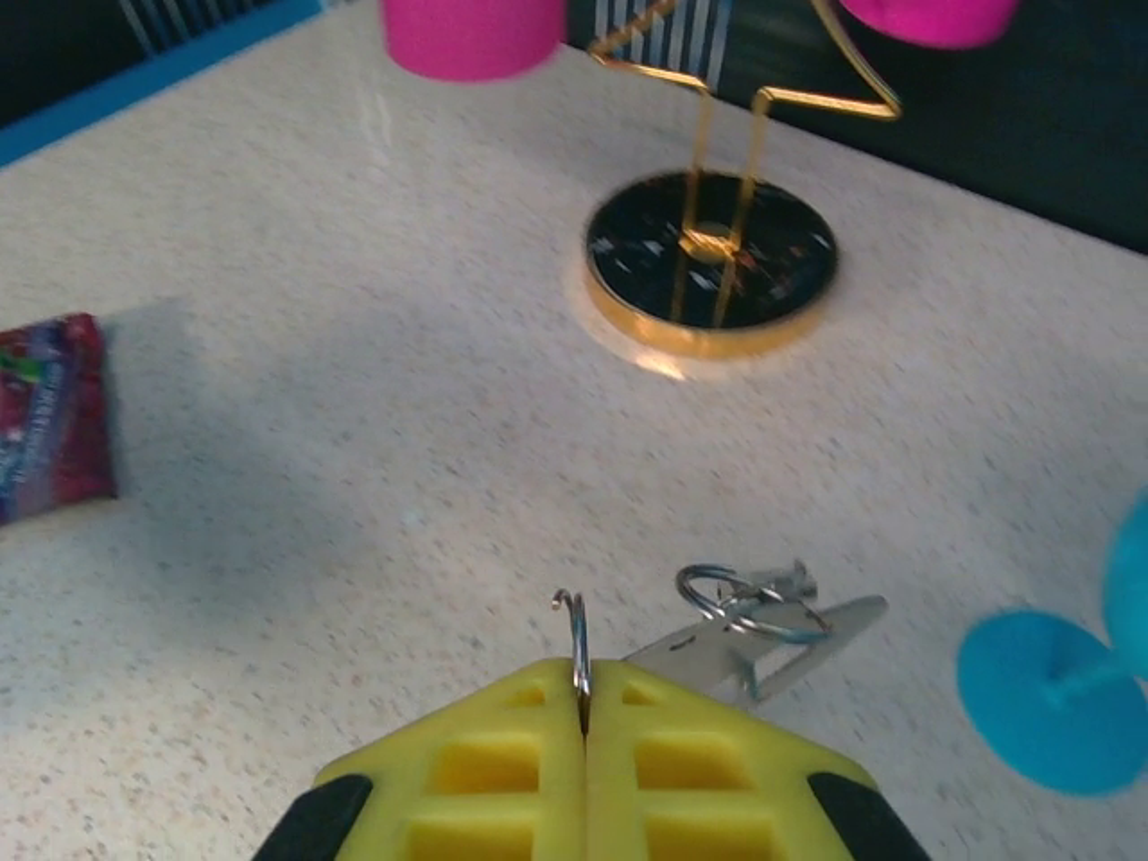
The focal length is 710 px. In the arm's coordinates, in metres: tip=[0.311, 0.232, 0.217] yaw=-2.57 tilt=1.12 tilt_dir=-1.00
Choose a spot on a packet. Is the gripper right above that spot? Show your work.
Packet: pixel (54, 386)
Spot straight below the gripper: below the picture
Gap right in the picture ≈ -0.276 m
Gap up in the picture ≈ 0.214 m
Picture right, in the arm's axes = (cos(yaw), sin(yaw)) = (cos(-2.57), sin(-2.57)) = (-0.841, -0.541)
Picture up, in the arm's axes = (-sin(yaw), cos(yaw)) = (0.541, -0.841)
Move = gap right × picture right + gap up × picture up = -0.276 × (-0.841, -0.541) + 0.214 × (0.541, -0.841) = (0.348, -0.031) m
Target = tip + move = (0.311, 0.232) + (0.348, -0.031) = (0.659, 0.201) m
Distance to move = √(0.348² + (-0.031)²) = 0.349 m
Lined up (within 0.02 m)? 0.349 ≥ 0.02, so no
